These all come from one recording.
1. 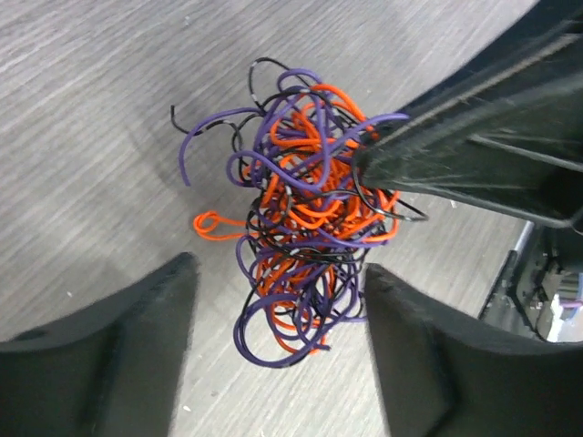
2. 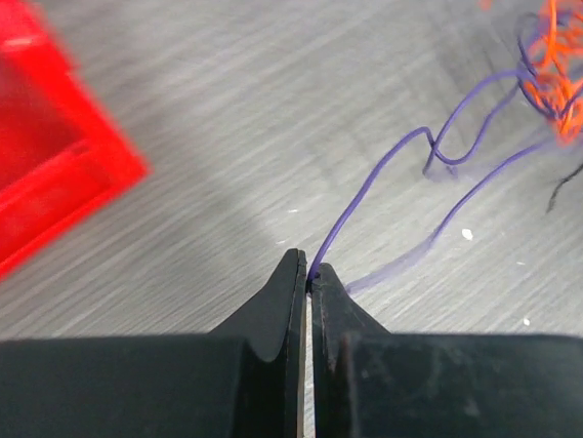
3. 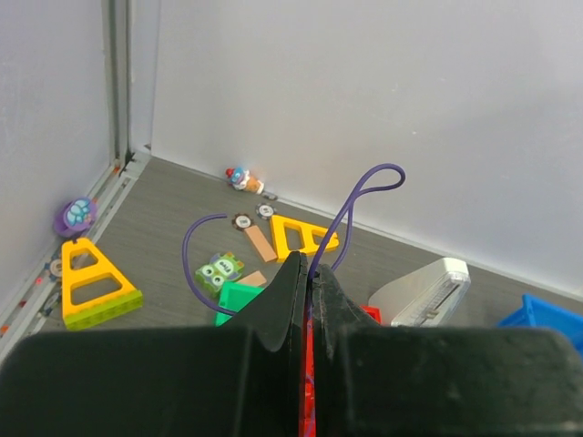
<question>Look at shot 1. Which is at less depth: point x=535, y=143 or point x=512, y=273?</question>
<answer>point x=535, y=143</answer>
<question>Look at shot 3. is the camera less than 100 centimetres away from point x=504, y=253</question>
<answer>Yes.</answer>
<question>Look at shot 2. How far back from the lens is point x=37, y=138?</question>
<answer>About 19.2 centimetres from the camera.</answer>
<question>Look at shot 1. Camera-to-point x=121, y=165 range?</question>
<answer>Depth: 17.4 centimetres.</answer>
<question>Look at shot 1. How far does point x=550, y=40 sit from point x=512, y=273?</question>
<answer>Around 31.5 centimetres, point to point.</answer>
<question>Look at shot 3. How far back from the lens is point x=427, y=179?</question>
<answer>Close to 72.2 centimetres.</answer>
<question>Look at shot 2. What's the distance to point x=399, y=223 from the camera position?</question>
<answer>Roughly 22.6 centimetres from the viewpoint.</answer>
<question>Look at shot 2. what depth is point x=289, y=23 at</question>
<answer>Looks like 21.6 centimetres.</answer>
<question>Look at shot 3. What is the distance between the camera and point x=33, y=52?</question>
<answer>Looks like 44.8 centimetres.</answer>
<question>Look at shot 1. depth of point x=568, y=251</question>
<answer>Roughly 39.3 centimetres.</answer>
